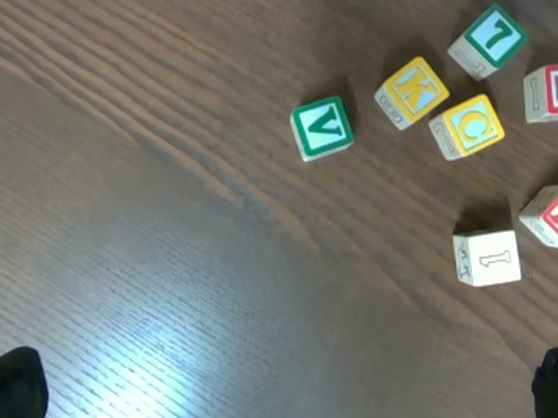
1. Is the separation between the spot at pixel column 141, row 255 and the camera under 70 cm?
Yes
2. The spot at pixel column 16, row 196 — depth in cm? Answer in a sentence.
From the viewpoint of this photo, the spot at pixel column 16, row 196 is 33.1 cm away.
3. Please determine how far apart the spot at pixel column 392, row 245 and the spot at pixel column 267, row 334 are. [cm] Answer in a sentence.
Measured point to point, the spot at pixel column 392, row 245 and the spot at pixel column 267, row 334 are 10.0 cm apart.
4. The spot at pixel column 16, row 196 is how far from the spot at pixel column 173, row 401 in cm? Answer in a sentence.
The direct distance between the spot at pixel column 173, row 401 and the spot at pixel column 16, row 196 works out to 16.7 cm.
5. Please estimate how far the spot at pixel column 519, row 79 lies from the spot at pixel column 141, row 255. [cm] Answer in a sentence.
Measured point to point, the spot at pixel column 519, row 79 and the spot at pixel column 141, row 255 are 27.5 cm apart.
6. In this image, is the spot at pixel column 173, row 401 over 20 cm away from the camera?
Yes
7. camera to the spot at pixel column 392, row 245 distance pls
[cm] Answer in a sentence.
The range from the camera to the spot at pixel column 392, row 245 is 33.2 cm.
